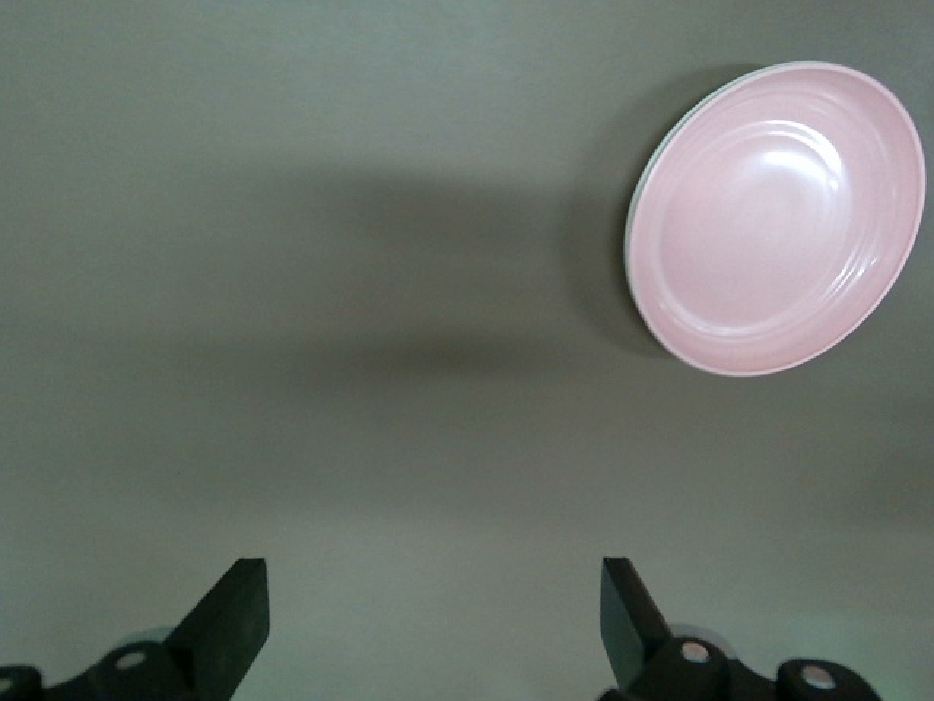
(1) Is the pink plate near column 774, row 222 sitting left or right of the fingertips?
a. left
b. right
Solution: b
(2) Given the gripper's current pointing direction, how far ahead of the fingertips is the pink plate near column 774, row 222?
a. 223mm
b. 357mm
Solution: a
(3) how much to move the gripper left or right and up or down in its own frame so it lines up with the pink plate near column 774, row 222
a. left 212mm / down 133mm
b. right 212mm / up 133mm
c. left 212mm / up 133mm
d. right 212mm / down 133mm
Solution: b
